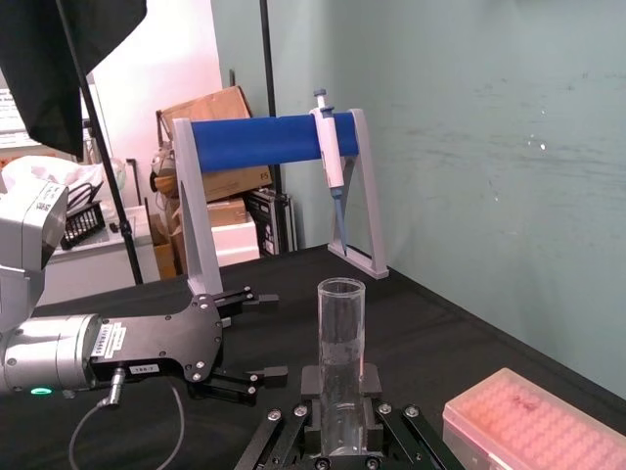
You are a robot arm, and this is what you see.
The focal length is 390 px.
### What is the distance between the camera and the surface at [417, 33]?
~888 millimeters

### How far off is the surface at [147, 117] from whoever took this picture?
~2372 millimeters

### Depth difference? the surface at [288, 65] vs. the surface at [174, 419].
~1145 millimeters

